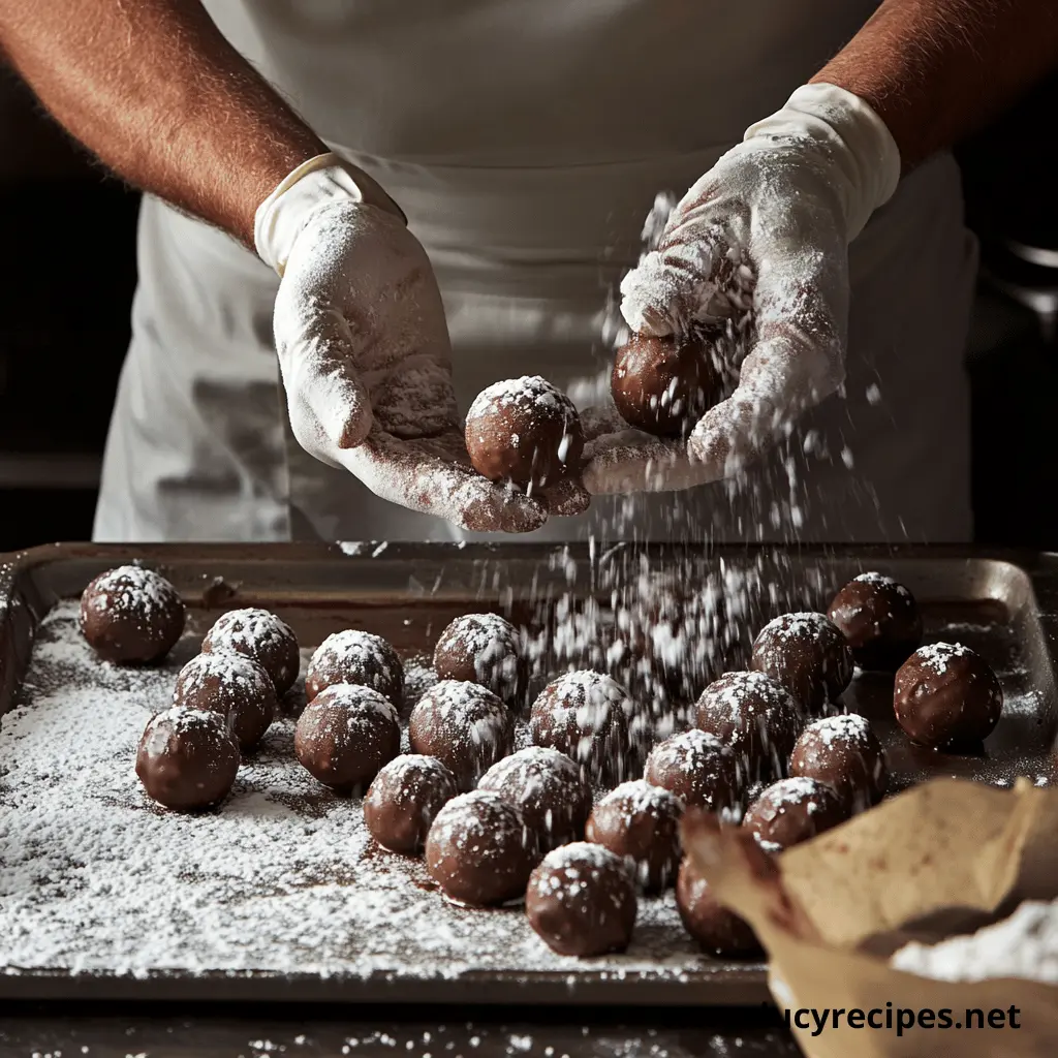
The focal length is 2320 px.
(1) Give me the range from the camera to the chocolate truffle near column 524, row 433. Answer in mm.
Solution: Approximately 901 mm
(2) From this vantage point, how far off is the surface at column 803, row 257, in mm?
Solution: Approximately 949 mm
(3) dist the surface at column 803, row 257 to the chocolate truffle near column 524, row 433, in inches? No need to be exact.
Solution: Approximately 6 in
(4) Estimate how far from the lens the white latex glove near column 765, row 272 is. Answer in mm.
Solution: Approximately 950 mm
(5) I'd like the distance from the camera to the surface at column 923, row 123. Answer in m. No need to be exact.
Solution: Approximately 1.05 m
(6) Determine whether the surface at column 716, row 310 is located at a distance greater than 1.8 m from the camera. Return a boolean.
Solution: False
